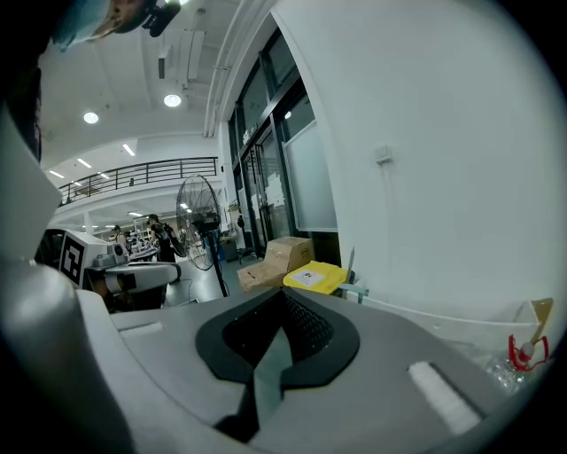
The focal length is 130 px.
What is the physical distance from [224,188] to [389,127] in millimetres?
4357

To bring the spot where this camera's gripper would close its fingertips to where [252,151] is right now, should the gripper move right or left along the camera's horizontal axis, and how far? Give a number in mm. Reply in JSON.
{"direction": "left", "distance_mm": 637}

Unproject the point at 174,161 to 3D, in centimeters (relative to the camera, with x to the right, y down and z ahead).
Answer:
(-391.4, -219.8, 362.1)

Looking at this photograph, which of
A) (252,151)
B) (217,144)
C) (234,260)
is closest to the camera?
(252,151)

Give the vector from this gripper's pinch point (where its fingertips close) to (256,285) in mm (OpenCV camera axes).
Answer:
(-222, 444, 891)

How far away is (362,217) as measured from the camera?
741 mm

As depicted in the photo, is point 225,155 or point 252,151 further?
point 225,155

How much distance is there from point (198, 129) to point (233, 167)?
2.545 meters

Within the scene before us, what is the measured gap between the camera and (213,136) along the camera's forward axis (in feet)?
13.981

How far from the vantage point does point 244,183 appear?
3048mm

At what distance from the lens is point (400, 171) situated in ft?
1.690

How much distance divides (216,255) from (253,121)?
295.5cm

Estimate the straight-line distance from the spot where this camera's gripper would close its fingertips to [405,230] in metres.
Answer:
0.764

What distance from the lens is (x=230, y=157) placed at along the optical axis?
3812 millimetres

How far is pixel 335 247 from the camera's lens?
161.4 cm

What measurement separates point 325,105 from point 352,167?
511 millimetres

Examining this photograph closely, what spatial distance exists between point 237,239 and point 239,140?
272.9 centimetres

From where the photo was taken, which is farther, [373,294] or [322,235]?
[322,235]

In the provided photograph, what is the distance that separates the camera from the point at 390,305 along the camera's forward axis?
0.472 metres

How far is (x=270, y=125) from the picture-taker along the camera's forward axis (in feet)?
5.917

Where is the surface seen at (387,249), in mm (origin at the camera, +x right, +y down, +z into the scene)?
(582, 145, 639)

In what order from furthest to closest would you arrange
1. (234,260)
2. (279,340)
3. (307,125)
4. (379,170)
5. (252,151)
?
1. (234,260)
2. (252,151)
3. (307,125)
4. (279,340)
5. (379,170)

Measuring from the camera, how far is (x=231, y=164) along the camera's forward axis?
383.0 cm

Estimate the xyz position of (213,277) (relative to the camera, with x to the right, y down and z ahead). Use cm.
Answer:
(-147.8, 108.9, 242.9)

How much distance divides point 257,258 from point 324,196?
2371 millimetres

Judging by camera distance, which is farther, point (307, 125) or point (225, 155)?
point (225, 155)

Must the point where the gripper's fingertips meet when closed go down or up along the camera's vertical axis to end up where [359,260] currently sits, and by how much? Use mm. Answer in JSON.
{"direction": "down", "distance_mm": 188}
